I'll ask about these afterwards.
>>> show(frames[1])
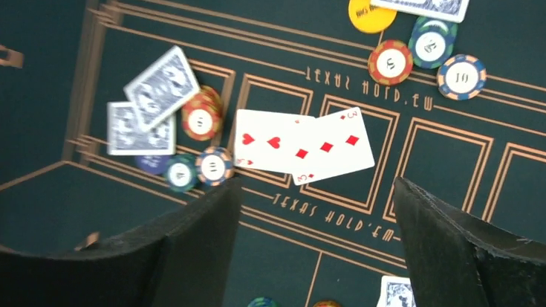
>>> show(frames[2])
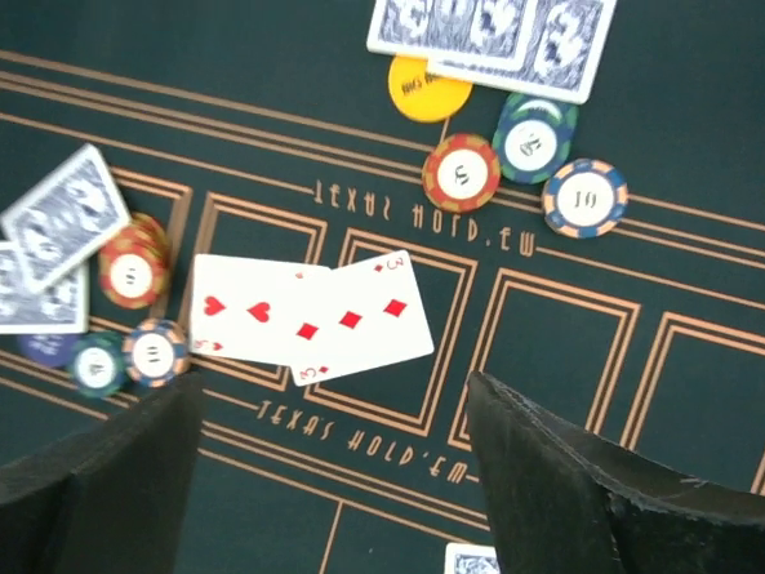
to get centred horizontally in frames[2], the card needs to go right.
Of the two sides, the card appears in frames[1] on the left.
